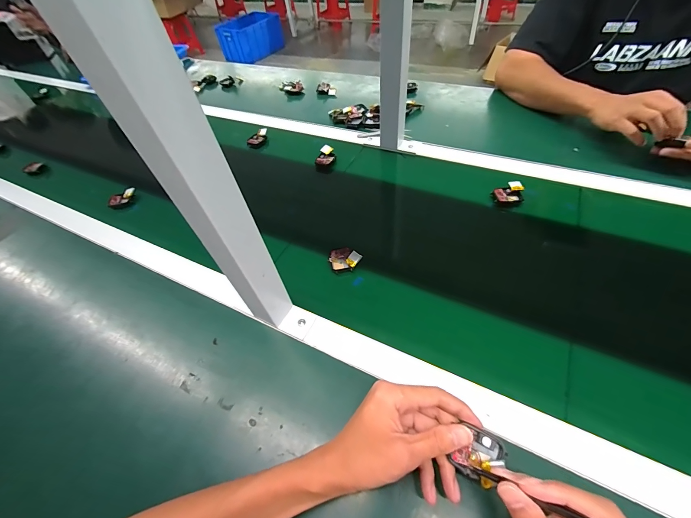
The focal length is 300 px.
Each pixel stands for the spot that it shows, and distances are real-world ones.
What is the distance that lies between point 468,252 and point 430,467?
731mm

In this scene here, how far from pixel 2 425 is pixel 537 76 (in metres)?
1.037

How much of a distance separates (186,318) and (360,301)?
1.059 feet

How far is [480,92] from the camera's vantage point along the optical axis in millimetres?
744

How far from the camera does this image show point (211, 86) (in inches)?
37.41

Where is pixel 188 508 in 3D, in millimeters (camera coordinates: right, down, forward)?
(-130, 207, 250)

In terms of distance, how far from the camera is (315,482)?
24.9 centimetres

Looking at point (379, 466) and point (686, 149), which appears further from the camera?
point (686, 149)

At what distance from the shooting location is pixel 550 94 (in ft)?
2.059

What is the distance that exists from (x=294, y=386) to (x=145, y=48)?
335mm

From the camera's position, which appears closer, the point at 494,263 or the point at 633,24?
the point at 633,24

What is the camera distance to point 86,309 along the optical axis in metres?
0.451

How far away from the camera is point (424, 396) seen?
0.273 m

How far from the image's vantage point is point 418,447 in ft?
0.820

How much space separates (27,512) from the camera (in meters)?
0.299

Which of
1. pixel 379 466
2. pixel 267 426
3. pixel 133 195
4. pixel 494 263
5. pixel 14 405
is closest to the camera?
pixel 379 466

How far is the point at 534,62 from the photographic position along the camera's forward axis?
2.106ft

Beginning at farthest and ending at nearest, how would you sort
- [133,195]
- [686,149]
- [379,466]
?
[133,195]
[686,149]
[379,466]

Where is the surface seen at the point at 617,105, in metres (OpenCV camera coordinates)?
(0.472, -0.266, 0.523)

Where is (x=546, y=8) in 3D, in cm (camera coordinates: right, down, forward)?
(44.7, -55.8, 67.1)

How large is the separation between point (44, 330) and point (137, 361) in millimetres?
168

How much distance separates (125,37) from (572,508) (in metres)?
0.392

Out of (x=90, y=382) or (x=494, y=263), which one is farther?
(x=494, y=263)
